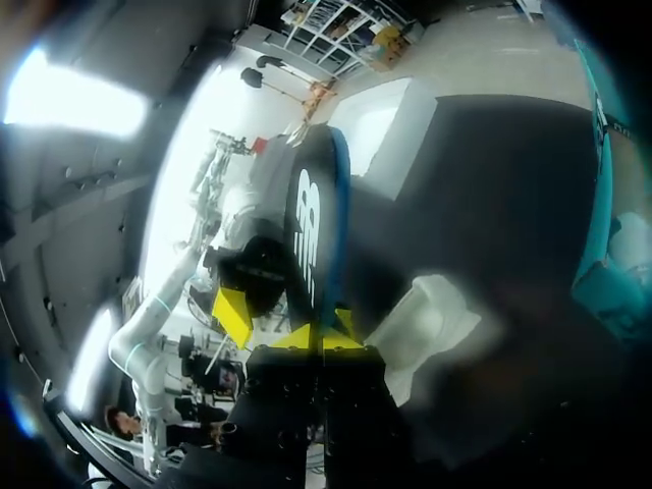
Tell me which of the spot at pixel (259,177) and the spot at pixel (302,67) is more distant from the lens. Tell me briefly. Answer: The spot at pixel (302,67) lies farther out.
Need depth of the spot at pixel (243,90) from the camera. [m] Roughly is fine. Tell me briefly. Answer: The spot at pixel (243,90) sits about 3.4m away.
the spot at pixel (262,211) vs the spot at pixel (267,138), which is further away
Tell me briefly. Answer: The farther one is the spot at pixel (267,138).
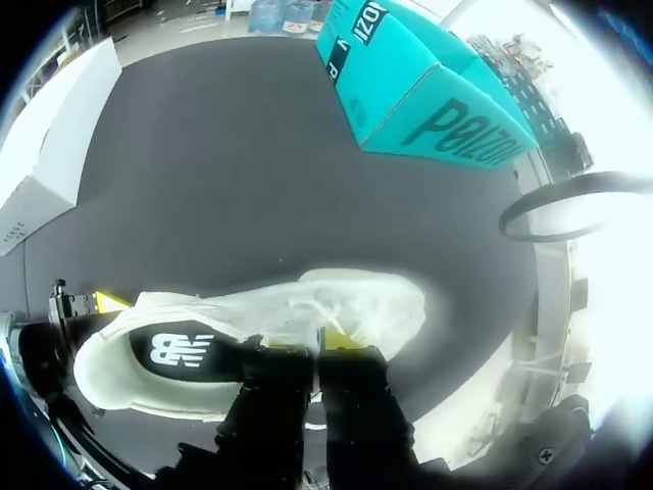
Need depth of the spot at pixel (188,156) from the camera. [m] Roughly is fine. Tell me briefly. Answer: The spot at pixel (188,156) sits about 0.2m away.
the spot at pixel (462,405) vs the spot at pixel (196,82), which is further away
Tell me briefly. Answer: The farther one is the spot at pixel (462,405).
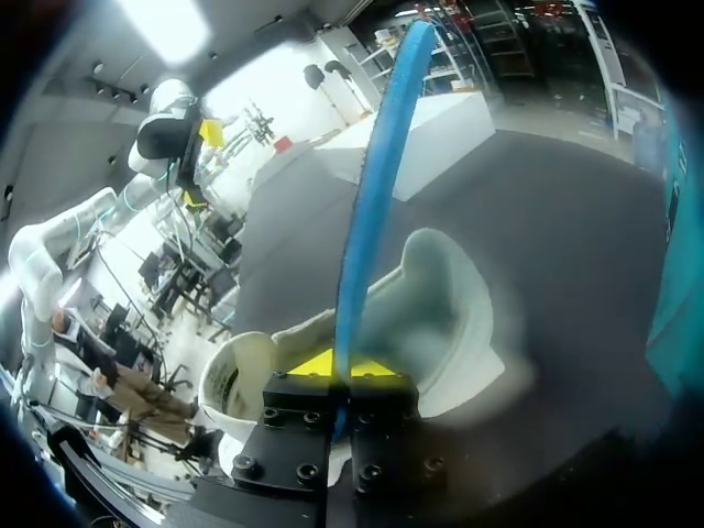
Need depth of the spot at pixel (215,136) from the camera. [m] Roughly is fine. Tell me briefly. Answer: The spot at pixel (215,136) sits about 0.2m away.
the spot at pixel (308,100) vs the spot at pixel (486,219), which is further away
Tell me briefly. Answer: The farther one is the spot at pixel (308,100).
